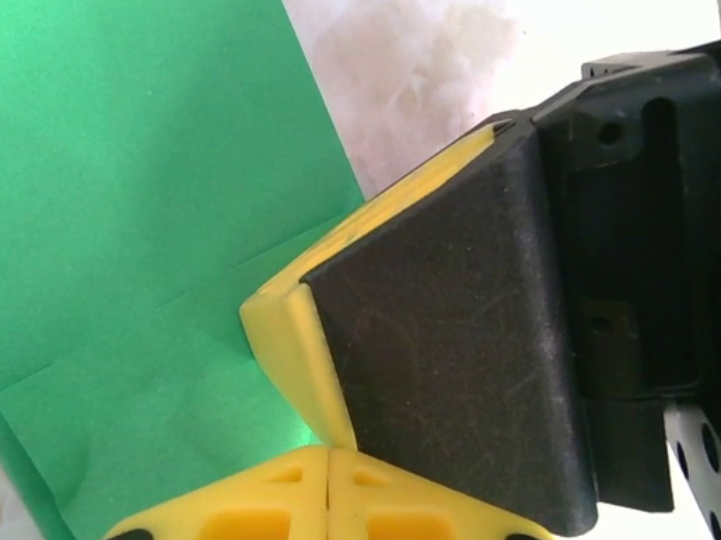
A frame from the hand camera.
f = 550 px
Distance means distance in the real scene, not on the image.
[INFO] the spot at pixel <102, 435> distance from the spot at pixel <448, 39>: 14.0 cm
[INFO] lens-to-spot at pixel <287, 162> distance: 12.8 cm
[INFO] far object the spot at pixel <448, 39> vs the spot at pixel <104, 448>: the spot at pixel <448, 39>
